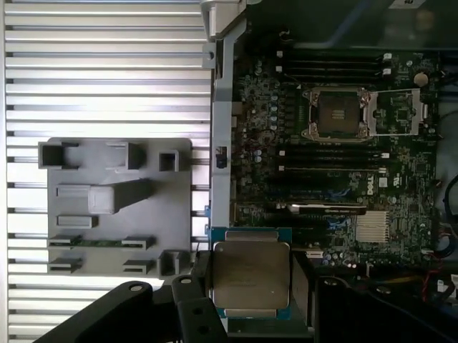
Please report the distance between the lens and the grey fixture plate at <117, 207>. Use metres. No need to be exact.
approximately 0.30 m

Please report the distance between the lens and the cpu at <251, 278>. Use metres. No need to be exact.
approximately 0.16 m

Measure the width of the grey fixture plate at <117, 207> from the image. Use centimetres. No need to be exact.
approximately 22 cm

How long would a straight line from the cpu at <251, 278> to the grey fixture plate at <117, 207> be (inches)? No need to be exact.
approximately 8 in

